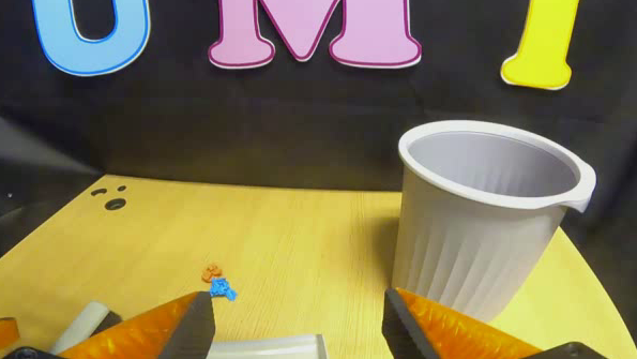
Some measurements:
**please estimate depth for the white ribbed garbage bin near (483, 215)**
About 10.7in.

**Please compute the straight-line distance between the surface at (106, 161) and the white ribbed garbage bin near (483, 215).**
About 33.6in apart.

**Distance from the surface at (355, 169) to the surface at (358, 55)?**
Around 10.4in, point to point.

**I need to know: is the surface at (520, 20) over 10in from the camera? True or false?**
true

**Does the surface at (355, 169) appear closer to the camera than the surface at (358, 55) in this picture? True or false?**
false

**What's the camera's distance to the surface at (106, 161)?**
Roughly 30.2in from the viewpoint.

